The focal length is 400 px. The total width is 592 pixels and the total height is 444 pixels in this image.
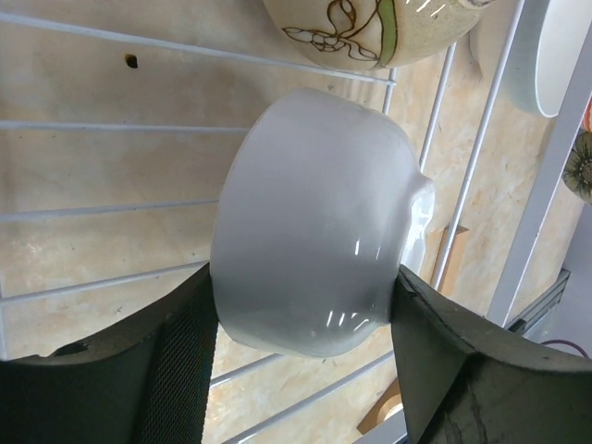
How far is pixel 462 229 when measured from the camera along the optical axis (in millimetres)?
387

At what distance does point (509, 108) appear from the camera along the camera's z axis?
0.381 metres

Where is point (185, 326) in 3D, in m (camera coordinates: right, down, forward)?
(-0.027, 0.026, 0.098)

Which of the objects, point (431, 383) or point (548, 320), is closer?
point (431, 383)

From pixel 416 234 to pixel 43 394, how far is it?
0.383ft

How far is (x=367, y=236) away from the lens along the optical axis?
0.393 feet

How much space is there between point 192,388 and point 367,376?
328 millimetres

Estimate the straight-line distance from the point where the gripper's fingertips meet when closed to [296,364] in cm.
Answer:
18.7

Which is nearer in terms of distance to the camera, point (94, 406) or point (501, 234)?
point (94, 406)

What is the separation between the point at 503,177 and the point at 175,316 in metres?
0.428

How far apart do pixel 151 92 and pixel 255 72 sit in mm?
53

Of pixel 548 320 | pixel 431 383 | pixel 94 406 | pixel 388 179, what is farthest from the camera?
pixel 548 320

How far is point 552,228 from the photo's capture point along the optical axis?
61.8 centimetres

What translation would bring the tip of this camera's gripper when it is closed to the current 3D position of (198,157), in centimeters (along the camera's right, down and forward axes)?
(-5.1, -5.0, 4.6)

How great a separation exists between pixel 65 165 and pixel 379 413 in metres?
0.394

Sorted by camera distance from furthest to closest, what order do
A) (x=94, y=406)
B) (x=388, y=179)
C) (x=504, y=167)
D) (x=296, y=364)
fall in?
(x=504, y=167) → (x=296, y=364) → (x=388, y=179) → (x=94, y=406)

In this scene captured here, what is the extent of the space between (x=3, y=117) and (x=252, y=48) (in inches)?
4.21

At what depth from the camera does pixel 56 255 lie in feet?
0.560

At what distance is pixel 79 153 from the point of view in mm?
162

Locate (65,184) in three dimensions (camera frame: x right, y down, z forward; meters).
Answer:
(-0.093, -0.015, 0.163)

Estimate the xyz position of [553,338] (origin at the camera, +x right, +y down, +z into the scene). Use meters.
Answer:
(0.578, 0.260, 0.872)

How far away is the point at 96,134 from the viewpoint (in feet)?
0.536

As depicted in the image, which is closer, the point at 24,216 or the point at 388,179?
the point at 388,179

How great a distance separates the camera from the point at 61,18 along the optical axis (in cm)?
14.2

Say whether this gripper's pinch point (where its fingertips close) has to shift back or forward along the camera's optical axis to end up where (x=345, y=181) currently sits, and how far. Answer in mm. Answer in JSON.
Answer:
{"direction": "back", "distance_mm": 29}

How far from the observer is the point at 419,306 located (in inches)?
4.05

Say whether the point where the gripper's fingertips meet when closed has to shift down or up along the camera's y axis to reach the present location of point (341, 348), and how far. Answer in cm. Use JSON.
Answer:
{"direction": "down", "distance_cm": 2.2}
